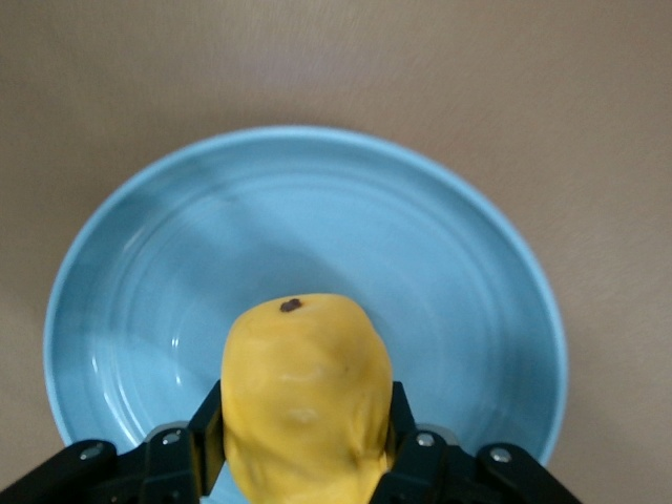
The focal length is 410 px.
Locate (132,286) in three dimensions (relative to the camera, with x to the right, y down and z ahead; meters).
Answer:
(-0.081, 0.013, 0.159)

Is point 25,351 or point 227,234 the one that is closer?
point 227,234

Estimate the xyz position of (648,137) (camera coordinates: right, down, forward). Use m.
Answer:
(0.116, -0.044, 0.150)

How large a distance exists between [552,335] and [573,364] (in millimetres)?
39

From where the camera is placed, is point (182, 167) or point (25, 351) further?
point (25, 351)

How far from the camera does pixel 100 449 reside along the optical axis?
109 mm

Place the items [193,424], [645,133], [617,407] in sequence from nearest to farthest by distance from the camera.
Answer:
[193,424]
[645,133]
[617,407]

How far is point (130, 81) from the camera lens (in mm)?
152

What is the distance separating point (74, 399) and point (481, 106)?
0.197 metres

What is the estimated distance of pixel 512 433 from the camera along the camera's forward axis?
162 millimetres

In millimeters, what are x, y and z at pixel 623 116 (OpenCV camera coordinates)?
(105, -51, 149)

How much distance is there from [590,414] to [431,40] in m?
0.170

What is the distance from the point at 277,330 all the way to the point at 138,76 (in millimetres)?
110

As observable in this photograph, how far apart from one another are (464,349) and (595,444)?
0.268ft

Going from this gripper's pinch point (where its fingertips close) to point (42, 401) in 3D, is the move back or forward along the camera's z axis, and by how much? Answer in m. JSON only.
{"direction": "forward", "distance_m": 0.021}

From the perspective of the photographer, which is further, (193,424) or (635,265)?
(635,265)

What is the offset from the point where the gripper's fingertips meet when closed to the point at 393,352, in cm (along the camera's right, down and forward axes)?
(3.3, -2.0, 0.2)

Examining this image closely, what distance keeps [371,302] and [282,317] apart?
0.044m

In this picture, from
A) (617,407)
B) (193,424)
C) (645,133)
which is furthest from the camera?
(617,407)

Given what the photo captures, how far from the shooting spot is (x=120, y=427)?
0.564 feet

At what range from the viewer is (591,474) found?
0.183m

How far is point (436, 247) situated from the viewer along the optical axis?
15.3 centimetres

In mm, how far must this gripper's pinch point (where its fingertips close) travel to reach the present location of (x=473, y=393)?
66

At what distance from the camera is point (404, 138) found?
0.504 feet

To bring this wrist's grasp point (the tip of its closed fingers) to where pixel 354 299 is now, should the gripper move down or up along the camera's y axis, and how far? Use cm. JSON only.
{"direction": "up", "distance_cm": 4.1}

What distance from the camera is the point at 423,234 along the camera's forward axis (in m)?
0.152

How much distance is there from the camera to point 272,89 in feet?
0.496
